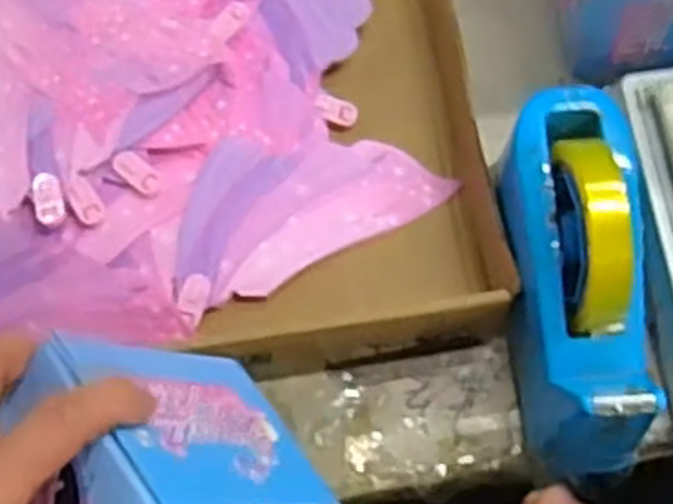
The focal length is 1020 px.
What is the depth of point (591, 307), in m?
0.545
